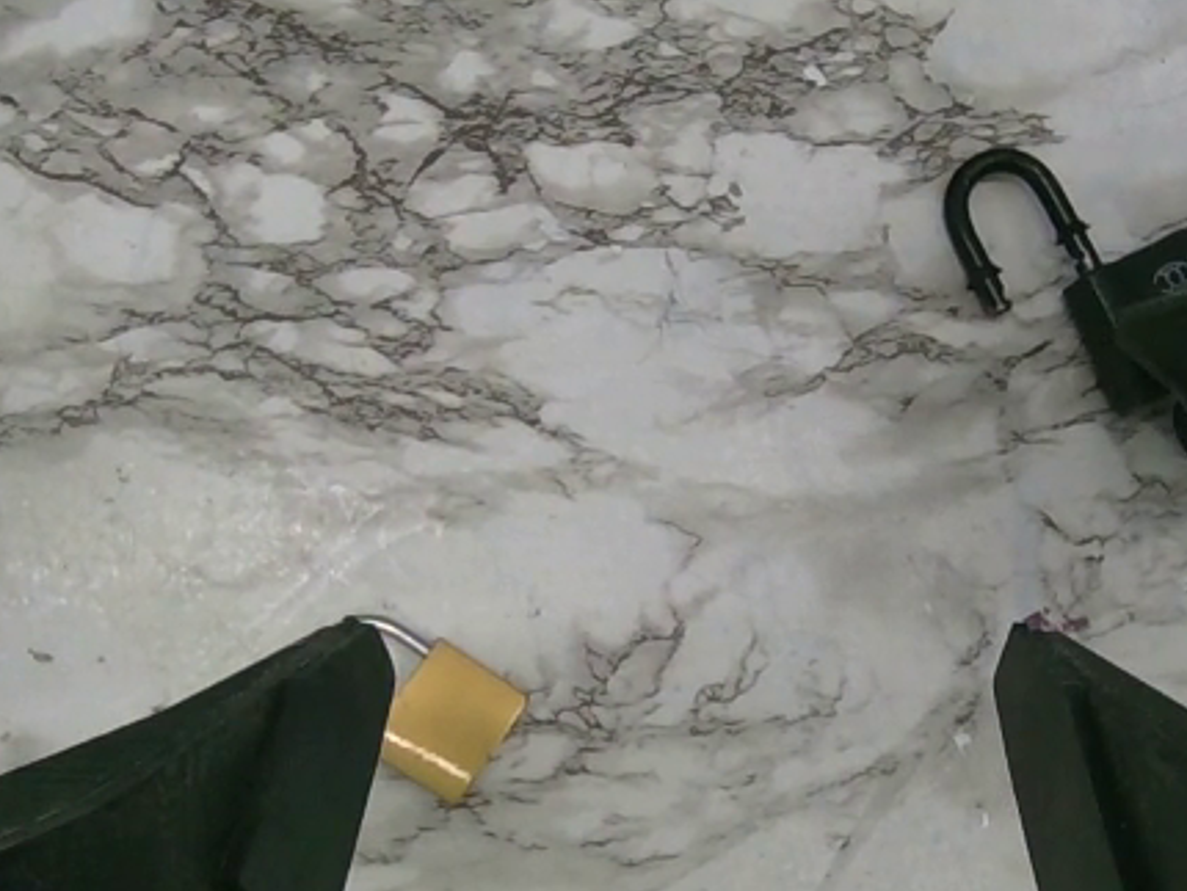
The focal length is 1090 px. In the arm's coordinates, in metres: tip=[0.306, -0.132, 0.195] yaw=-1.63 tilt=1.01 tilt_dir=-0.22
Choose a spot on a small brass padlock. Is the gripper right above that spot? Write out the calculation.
Small brass padlock: pixel (451, 713)
Spot straight below the gripper: (563, 651)
Gap right in the image ≈ -0.032 m
Gap up in the image ≈ -0.017 m
Image right, in the arm's axes = (cos(yaw), sin(yaw)) = (cos(-1.63), sin(-1.63)) = (-0.059, -0.998)
Image up, in the arm's axes = (-sin(yaw), cos(yaw)) = (0.998, -0.059)
Move = gap right · image right + gap up · image up = -0.032 · (-0.059, -0.998) + (-0.017) · (0.998, -0.059) = (-0.015, 0.033) m
Goal = tip + move = (0.306, -0.132) + (-0.015, 0.033) = (0.291, -0.099) m
Distance to move = √((-0.015)² + 0.033²) = 0.036 m
Lined up (within 0.02 m)? 0.036 ≥ 0.02, so no
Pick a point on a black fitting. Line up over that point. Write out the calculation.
Black fitting: pixel (997, 161)
Spot straight below the gripper: (563, 651)
Gap right in the image ≈ 0.141 m
Gap up in the image ≈ 0.164 m
Image right, in the arm's axes = (cos(yaw), sin(yaw)) = (cos(-1.63), sin(-1.63)) = (-0.059, -0.998)
Image up, in the arm's axes = (-sin(yaw), cos(yaw)) = (0.998, -0.059)
Move = gap right · image right + gap up · image up = 0.141 · (-0.059, -0.998) + 0.164 · (0.998, -0.059) = (0.155, -0.150) m
Goal = tip + move = (0.306, -0.132) + (0.155, -0.150) = (0.461, -0.282) m
Distance to move = √(0.155² + (-0.150)²) = 0.216 m
Lined up before the move (within 0.02 m)? 0.216 ≥ 0.02, so no
